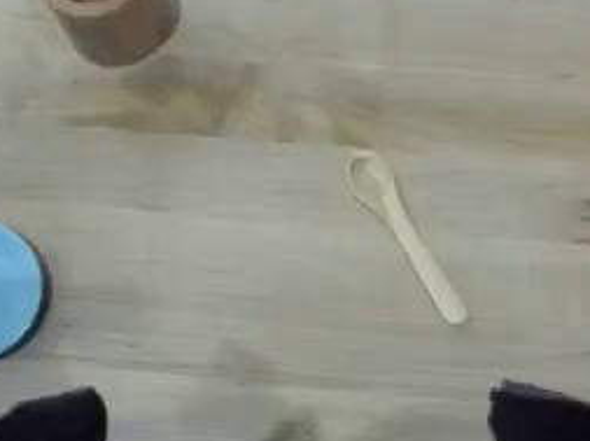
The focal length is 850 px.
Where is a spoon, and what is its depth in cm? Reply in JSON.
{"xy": [371, 180], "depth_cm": 47.5}
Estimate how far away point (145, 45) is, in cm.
48.1
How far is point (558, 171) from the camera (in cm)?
47.6
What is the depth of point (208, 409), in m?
0.465
